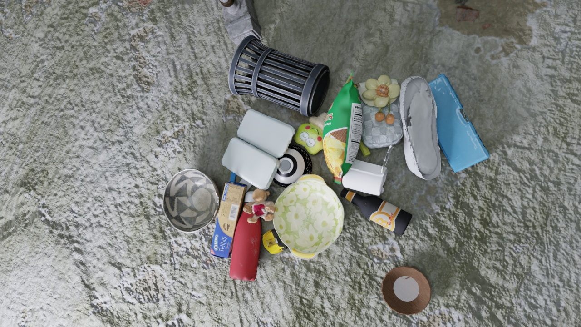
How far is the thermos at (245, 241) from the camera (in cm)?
113.6
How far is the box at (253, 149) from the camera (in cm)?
113.9
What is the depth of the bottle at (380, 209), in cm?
104.6
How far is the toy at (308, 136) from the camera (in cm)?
111.9
